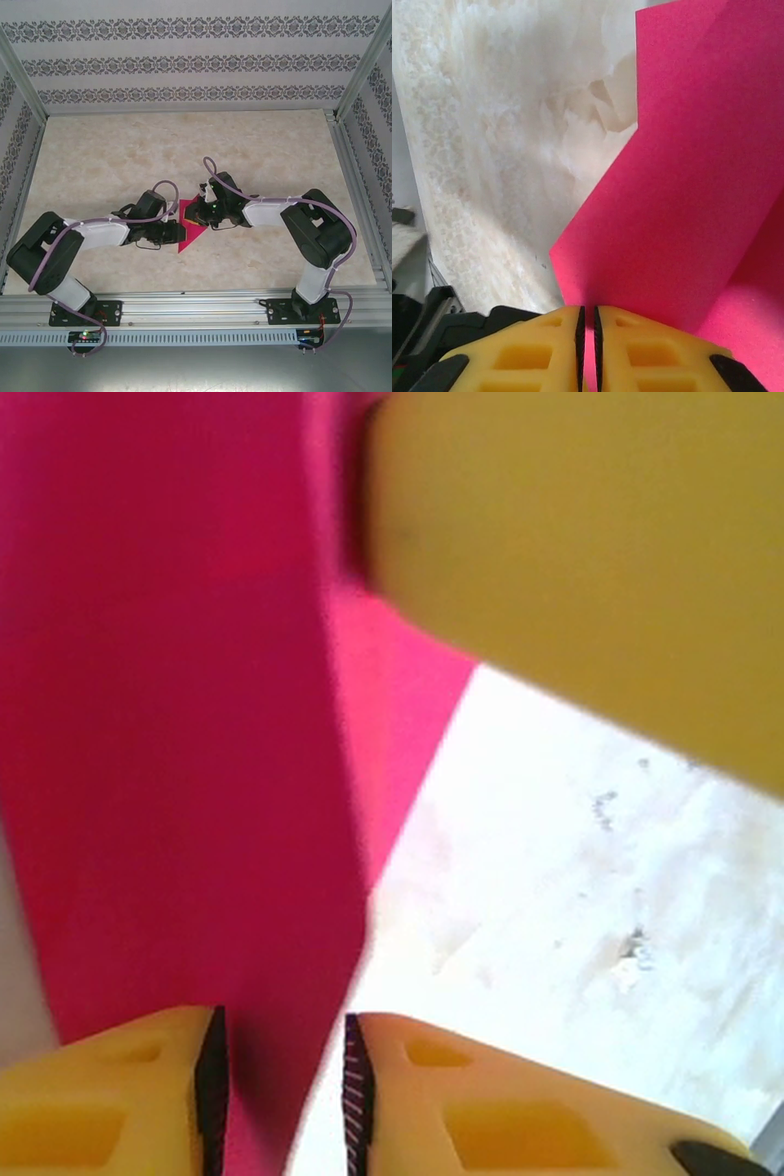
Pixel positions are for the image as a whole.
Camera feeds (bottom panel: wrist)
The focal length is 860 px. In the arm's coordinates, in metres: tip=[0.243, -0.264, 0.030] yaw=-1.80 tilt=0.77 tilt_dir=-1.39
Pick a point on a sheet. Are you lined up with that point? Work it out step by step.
Sheet: pixel (167, 644)
Going straight down, the gripper lands at: (257, 1033)
Offset right in the image ≈ -0.009 m
Offset up in the image ≈ 0.044 m
Image right, in the arm's axes = (cos(yaw), sin(yaw)) = (cos(-1.80), sin(-1.80)) = (-0.227, -0.974)
Image up, in the arm's axes = (-sin(yaw), cos(yaw)) = (0.974, -0.227)
Move = offset right × image right + offset up × image up = -0.009 × (-0.227, -0.974) + 0.044 × (0.974, -0.227) = (0.045, -0.001) m
Target = tip + move = (0.243, -0.264) + (0.045, -0.001) = (0.288, -0.265) m
Length of the move = √(0.045² + (-0.001)²) = 0.045 m
Lined up (within 0.02 m)? 0.045 ≥ 0.02, so no
